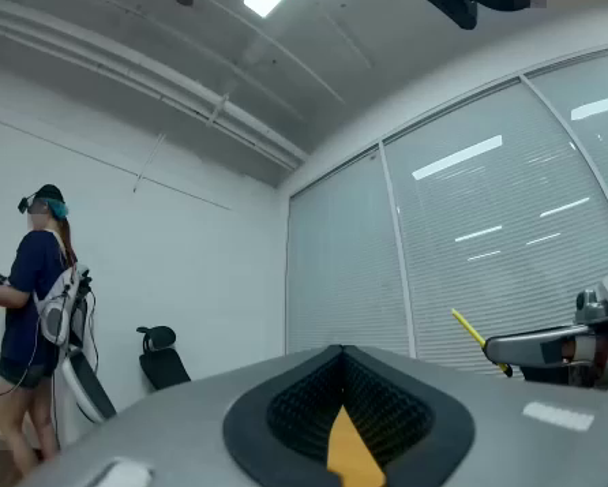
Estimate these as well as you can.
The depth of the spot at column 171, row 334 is 123.5 cm.
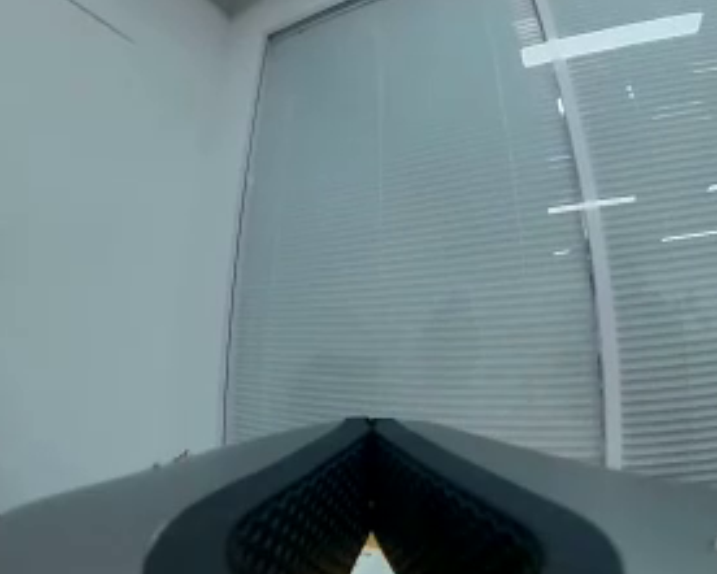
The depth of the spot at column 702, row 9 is 67.8 cm.
